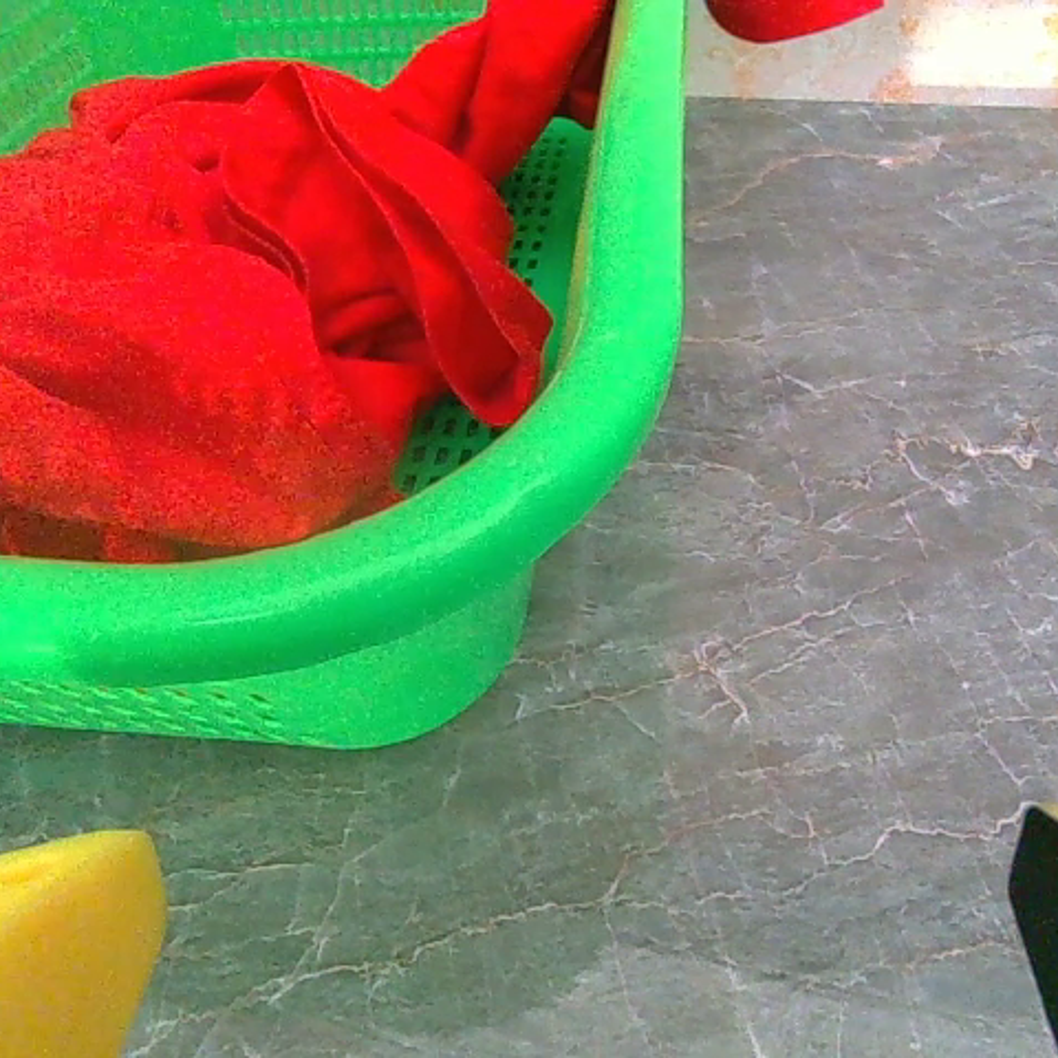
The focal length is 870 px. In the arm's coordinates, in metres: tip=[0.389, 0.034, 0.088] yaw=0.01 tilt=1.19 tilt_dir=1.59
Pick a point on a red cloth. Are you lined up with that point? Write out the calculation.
Red cloth: pixel (170, 329)
Going straight down, the gripper lands at: (599, 1025)
Offset right in the image ≈ -0.083 m
Offset up in the image ≈ 0.109 m
Image right, in the arm's axes = (cos(yaw), sin(yaw)) = (cos(0.01), sin(0.01)) = (1.000, 0.010)
Image up, in the arm's axes = (-sin(yaw), cos(yaw)) = (-0.010, 1.000)
Move = offset right * image right + offset up * image up = -0.083 * (1.000, 0.010) + 0.109 * (-0.010, 1.000) = (-0.084, 0.108) m
Target = tip + move = (0.389, 0.034) + (-0.084, 0.108) = (0.305, 0.142) m
Length of the move = sqrt((-0.084)^2 + 0.108^2) = 0.137 m
Lined up (within 0.02 m)? 0.137 >= 0.02, so no
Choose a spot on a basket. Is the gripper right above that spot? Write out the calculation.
Basket: pixel (360, 633)
Going straight down, the gripper lands at: (599, 1025)
Offset right in the image ≈ -0.025 m
Offset up in the image ≈ 0.019 m
Image right, in the arm's axes = (cos(yaw), sin(yaw)) = (cos(0.01), sin(0.01)) = (1.000, 0.010)
Image up, in the arm's axes = (-sin(yaw), cos(yaw)) = (-0.010, 1.000)
Move = offset right * image right + offset up * image up = -0.025 * (1.000, 0.010) + 0.019 * (-0.010, 1.000) = (-0.025, 0.019) m
Target = tip + move = (0.389, 0.034) + (-0.025, 0.019) = (0.364, 0.053) m
Length of the move = sqrt((-0.025)^2 + 0.019^2) = 0.031 m
Lined up (within 0.02 m)? 0.031 >= 0.02, so no
